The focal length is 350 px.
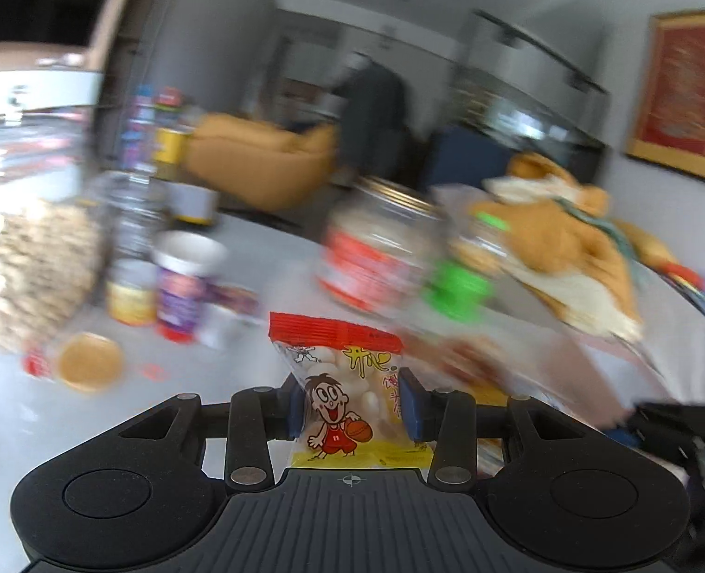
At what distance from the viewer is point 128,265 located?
37.5 centimetres

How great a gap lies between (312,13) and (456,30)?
2.08m

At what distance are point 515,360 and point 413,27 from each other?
17.246 ft

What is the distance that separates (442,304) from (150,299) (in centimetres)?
39.3

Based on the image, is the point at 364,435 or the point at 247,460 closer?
the point at 247,460

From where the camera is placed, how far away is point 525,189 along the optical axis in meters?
1.23

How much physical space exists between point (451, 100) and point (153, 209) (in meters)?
1.55

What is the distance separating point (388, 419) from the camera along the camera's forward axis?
0.410ft

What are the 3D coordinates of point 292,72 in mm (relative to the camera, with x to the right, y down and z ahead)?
(-891, -3222, 4465)

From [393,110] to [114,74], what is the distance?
1866mm

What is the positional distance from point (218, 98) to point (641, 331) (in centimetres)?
422.0

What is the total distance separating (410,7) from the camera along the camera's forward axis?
11.604 ft

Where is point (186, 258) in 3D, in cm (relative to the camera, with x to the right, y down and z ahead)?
(-19.9, -3.4, 38.2)

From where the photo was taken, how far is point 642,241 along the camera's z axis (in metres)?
1.00

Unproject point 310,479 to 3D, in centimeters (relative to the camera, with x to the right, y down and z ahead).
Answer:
(-0.8, 3.8, 6.0)

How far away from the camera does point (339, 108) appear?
4.081ft

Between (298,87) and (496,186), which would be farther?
(298,87)

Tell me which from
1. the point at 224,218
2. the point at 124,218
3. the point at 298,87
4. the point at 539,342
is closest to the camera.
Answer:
the point at 124,218

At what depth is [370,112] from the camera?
125.9cm

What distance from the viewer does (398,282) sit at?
0.38 m

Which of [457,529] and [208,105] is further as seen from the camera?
[208,105]

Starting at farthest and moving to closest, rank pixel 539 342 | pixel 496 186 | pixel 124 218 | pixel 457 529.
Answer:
pixel 496 186 > pixel 539 342 > pixel 124 218 > pixel 457 529

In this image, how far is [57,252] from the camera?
1.080ft
